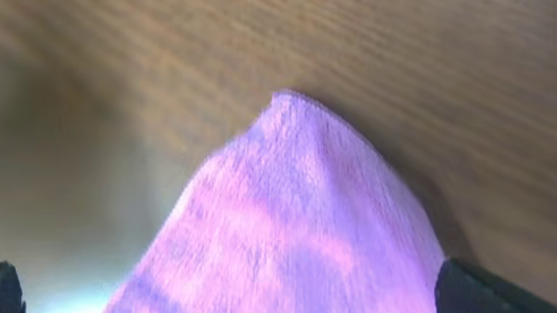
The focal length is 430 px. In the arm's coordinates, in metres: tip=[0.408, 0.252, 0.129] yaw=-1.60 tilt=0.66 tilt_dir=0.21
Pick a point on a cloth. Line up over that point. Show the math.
Cloth: pixel (279, 287)
Going straight down, the gripper lands at: (269, 258)
Offset right in the image ~ 0.004 m
Offset up in the image ~ -0.015 m
Image right, in the arm's axes = (cos(yaw), sin(yaw)) = (cos(-1.60), sin(-1.60)) = (-0.029, -1.000)
Image up, in the arm's axes = (-sin(yaw), cos(yaw)) = (1.000, -0.029)
Move = offset right * image right + offset up * image up = 0.004 * (-0.029, -1.000) + (-0.015) * (1.000, -0.029) = (-0.015, -0.004) m
Target = tip + move = (0.408, 0.252) + (-0.015, -0.004) = (0.393, 0.248) m
Length of the move = sqrt((-0.015)**2 + (-0.004)**2) = 0.016 m
Lined up before moving (within 0.02 m)? 0.016 < 0.02, so yes
